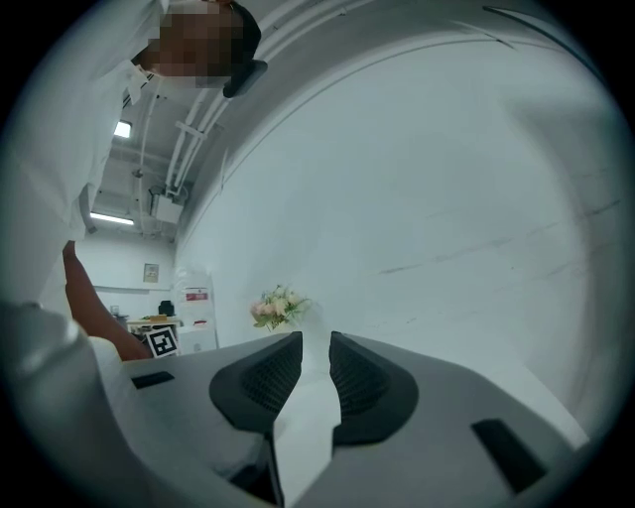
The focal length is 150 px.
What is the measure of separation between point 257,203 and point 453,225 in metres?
0.897

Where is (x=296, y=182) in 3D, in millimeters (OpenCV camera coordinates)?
(-110, -350, 638)

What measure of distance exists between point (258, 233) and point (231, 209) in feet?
1.707

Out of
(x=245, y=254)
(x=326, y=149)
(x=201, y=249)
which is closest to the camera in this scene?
(x=326, y=149)

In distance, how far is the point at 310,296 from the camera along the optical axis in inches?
19.94

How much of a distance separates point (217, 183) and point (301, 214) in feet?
5.344

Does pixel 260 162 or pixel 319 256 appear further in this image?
pixel 260 162

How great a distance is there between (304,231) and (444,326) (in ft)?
1.736

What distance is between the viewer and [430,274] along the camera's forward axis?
0.315 meters

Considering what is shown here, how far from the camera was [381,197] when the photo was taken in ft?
1.345

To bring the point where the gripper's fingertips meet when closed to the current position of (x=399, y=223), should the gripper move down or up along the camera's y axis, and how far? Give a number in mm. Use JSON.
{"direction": "up", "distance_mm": 147}

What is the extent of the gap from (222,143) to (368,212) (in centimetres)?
291.0

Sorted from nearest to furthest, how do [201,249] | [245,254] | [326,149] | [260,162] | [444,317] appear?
[444,317] → [326,149] → [245,254] → [260,162] → [201,249]

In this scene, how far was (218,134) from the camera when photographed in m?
1.650

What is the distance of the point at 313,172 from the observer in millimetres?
588

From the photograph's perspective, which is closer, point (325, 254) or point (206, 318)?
point (325, 254)

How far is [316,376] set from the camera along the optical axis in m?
0.444

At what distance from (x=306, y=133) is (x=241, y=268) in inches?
32.97

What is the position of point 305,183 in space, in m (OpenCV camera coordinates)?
(-0.065, -0.325, 0.604)

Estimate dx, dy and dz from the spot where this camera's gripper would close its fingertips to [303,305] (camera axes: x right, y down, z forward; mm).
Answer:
(-49, 102, 376)

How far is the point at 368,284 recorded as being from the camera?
40.0cm

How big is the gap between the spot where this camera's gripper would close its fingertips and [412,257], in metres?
0.343

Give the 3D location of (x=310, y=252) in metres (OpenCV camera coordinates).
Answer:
(-0.036, -0.021, 0.533)

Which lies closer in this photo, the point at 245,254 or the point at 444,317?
the point at 444,317

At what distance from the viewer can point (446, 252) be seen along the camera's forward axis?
11.71 inches

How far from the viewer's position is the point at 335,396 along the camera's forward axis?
0.389m

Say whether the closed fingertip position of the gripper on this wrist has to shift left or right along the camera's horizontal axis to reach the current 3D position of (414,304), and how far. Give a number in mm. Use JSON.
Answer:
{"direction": "right", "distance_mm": 239}
